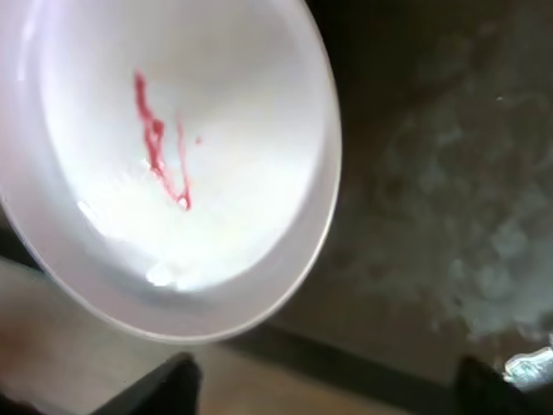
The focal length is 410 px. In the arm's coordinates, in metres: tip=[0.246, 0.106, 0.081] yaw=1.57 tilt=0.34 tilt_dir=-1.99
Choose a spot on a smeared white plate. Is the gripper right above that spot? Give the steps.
Smeared white plate: at (226, 189)
Spot straight below the gripper: (387, 248)
Gap right in the image: about -0.076 m
Gap up in the image: about 0.021 m
Image right, in the arm's axes = (cos(yaw), sin(yaw)) = (cos(1.57), sin(1.57)) = (0.001, 1.000)
Image up, in the arm's axes = (-sin(yaw), cos(yaw)) = (-1.000, 0.001)
Move = gap right * image right + gap up * image up = -0.076 * (0.001, 1.000) + 0.021 * (-1.000, 0.001) = (-0.021, -0.076) m
Target = tip + move = (0.246, 0.106) + (-0.021, -0.076) = (0.225, 0.030) m
Length of the move = sqrt((-0.021)^2 + (-0.076)^2) = 0.079 m
Lined up (within 0.02 m)? 0.079 >= 0.02, so no
